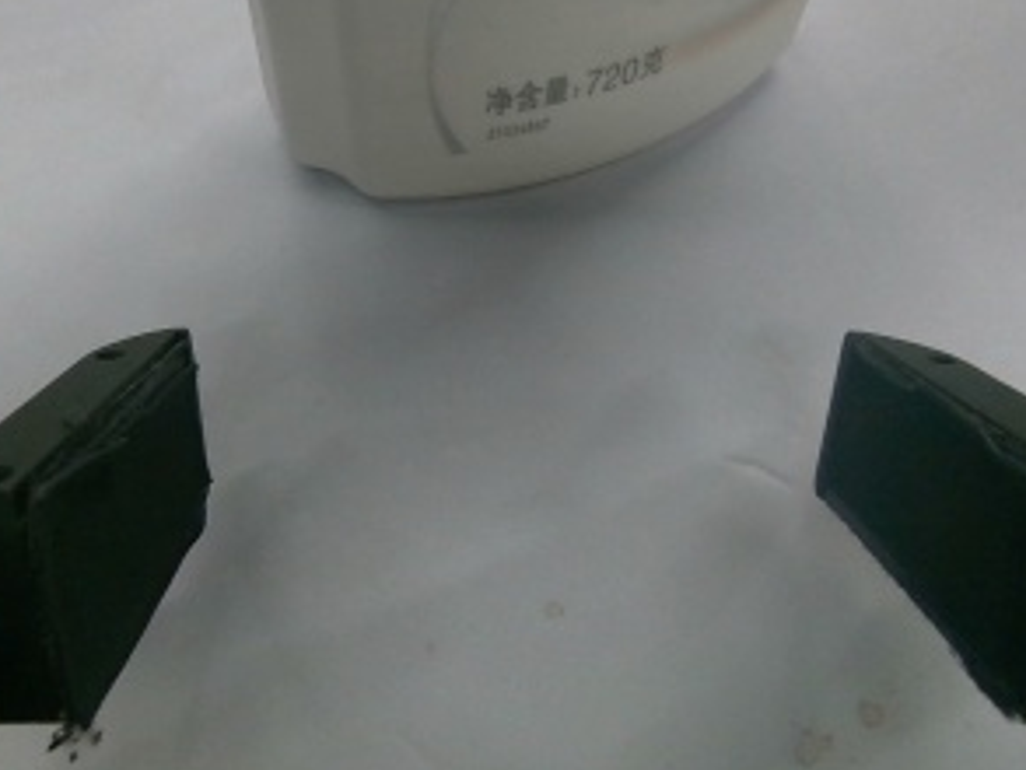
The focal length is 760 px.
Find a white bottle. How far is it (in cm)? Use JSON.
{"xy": [474, 75], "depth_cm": 11.0}
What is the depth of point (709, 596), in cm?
10.7
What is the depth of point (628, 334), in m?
0.12
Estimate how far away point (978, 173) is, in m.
0.14
